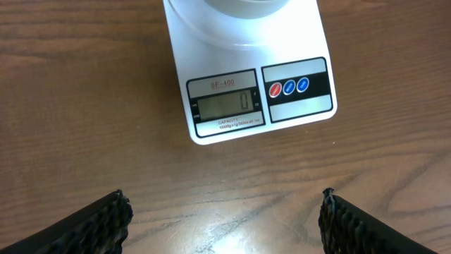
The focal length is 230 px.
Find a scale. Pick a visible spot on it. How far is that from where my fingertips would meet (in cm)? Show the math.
Where the fingertips would meet: at (224, 208), depth ≈ 9.5 cm
Scale: at (251, 50), depth ≈ 21.9 cm
Ahead = object depth - fingertip depth = 21.9 - 9.5 = 12.4 cm
Right of the fingertips ≈ 2.4 cm
Down from the fingertips ≈ -10.7 cm
Total distance = √(ahead² + right² + down²) = √(12.4² + 2.4² + (-10.7)²) = 16.6 cm
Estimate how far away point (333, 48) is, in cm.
25.4
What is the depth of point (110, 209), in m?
0.09
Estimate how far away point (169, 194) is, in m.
0.22
